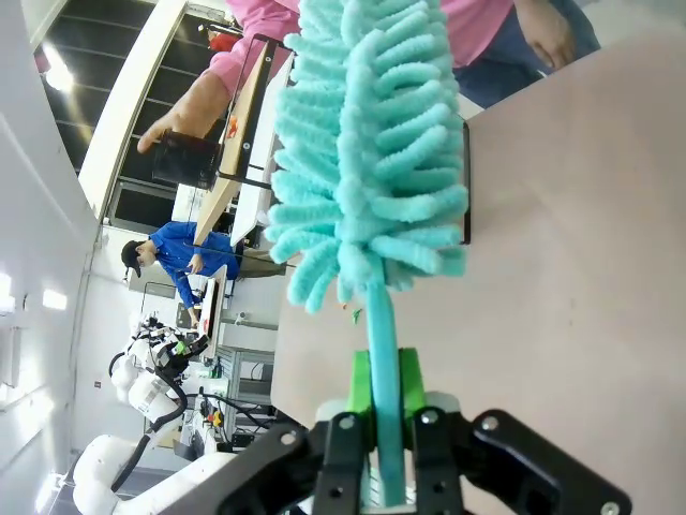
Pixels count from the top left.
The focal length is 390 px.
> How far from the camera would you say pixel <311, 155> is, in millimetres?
around 124 mm
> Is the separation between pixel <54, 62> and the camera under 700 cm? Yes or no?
yes
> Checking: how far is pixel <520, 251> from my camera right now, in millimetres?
around 449 mm
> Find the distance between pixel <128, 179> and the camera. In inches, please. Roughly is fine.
around 198 in
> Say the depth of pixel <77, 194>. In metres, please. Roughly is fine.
around 3.81 m
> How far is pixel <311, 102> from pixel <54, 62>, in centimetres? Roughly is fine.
around 595 cm
